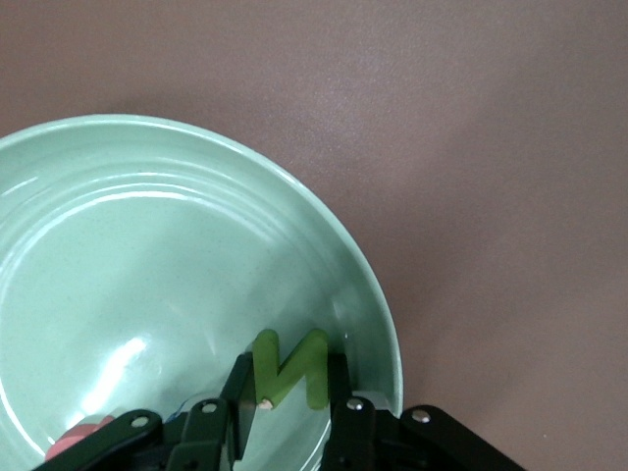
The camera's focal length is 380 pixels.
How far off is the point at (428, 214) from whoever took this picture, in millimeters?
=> Close to 153 millimeters.
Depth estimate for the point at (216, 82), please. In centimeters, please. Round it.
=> Maybe 15 centimeters.
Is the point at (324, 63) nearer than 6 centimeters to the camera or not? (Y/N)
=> N.
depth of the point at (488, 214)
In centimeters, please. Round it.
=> Somewhere near 15 centimeters.
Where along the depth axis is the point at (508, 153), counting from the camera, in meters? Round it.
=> Maybe 0.15 meters.
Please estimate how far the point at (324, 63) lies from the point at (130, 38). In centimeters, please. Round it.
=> I'd say 8 centimeters.
